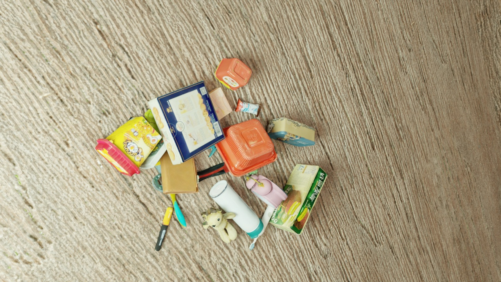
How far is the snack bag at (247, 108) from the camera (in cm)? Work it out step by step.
Edges: (236, 104), (260, 111)
Real size across the line of sight ≈ 7.8 cm
Apparent size = √((260 - 236)² + (111 - 104)²) = 25 px
Focal length ≈ 360 px
Depth = focal length × real size / apparent size = 360 × 7.8 / 25 = 112.3 cm
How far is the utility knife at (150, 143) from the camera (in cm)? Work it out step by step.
Edges: (140, 117), (151, 168)
Real size across the line of sight ≈ 14.3 cm
Apparent size = √((151 - 140)² + (168 - 117)²) = 52 px
Depth = focal length × real size / apparent size = 360 × 14.3 / 52 = 99.0 cm
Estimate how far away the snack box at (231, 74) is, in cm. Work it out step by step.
Edges: (219, 62), (247, 83)
Real size across the line of sight ≈ 10.5 cm
Apparent size = √((247 - 219)² + (83 - 62)²) = 35 px
Depth = focal length × real size / apparent size = 360 × 10.5 / 35 = 108.0 cm
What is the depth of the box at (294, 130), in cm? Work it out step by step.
Edges: (267, 124), (314, 139)
Real size across the line of sight ≈ 17.1 cm
Apparent size = √((314 - 267)² + (139 - 124)²) = 49 px
Depth = focal length × real size / apparent size = 360 × 17.1 / 49 = 125.6 cm
